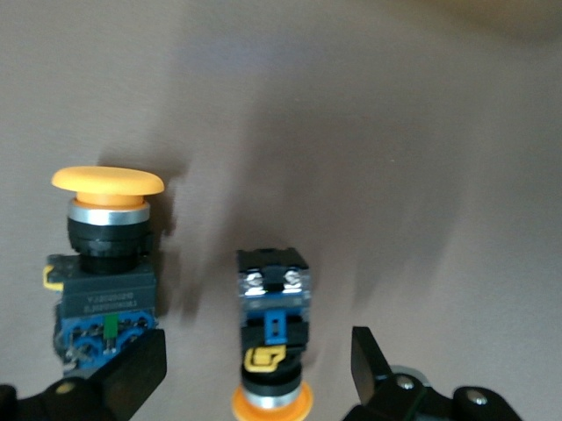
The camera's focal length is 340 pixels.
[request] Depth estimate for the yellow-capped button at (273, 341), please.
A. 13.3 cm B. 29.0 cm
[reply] A
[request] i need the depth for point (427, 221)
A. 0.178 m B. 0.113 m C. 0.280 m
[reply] A
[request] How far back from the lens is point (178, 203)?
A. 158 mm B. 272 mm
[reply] A
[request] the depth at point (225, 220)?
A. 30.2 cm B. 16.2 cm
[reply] B
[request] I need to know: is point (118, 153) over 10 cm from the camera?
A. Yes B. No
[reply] A
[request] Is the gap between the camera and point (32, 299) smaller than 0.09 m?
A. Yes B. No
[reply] B
